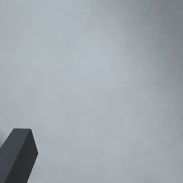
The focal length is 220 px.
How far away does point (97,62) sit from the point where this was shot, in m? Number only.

0.168

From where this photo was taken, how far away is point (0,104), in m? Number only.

0.196

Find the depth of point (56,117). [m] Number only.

0.203

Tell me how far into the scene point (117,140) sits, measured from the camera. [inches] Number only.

8.5

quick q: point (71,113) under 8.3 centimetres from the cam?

No

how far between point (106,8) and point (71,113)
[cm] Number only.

9.5

